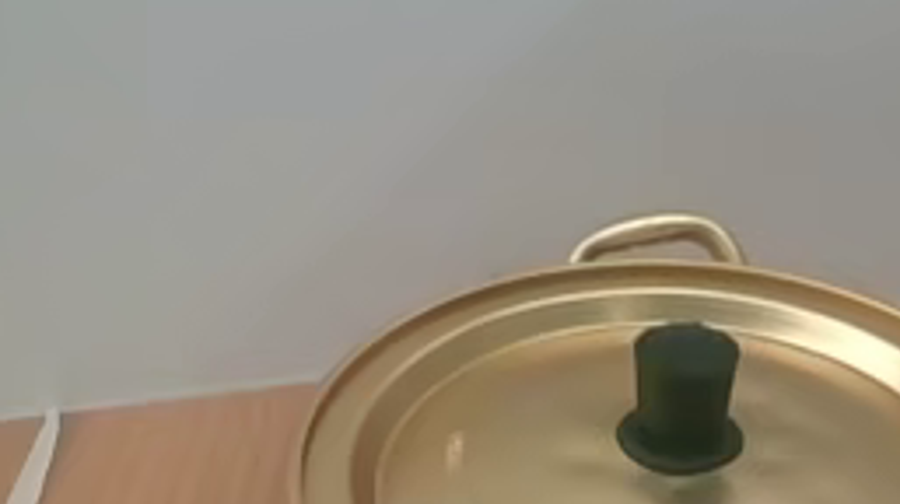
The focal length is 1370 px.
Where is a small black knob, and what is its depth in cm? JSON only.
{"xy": [677, 428], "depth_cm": 28.9}
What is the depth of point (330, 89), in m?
0.458
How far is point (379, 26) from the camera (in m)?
0.450
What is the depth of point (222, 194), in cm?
47.1
